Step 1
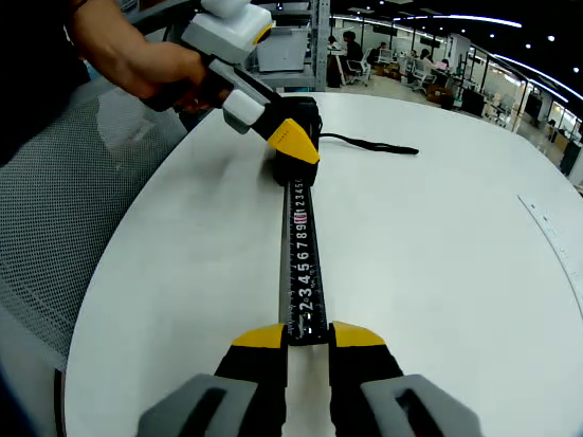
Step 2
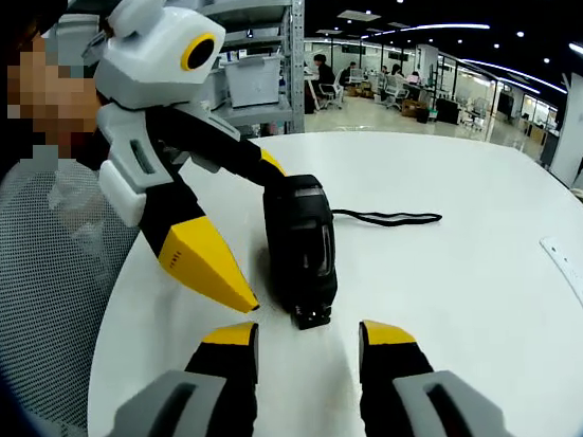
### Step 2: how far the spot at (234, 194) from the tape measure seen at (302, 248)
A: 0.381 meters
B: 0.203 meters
B

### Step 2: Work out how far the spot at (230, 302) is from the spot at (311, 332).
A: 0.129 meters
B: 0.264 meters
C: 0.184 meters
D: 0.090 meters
D

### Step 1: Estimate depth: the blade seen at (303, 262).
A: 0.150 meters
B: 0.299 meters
A

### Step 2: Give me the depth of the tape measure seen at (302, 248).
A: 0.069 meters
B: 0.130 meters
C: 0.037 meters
B

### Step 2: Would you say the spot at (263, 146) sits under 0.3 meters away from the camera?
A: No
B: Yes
A

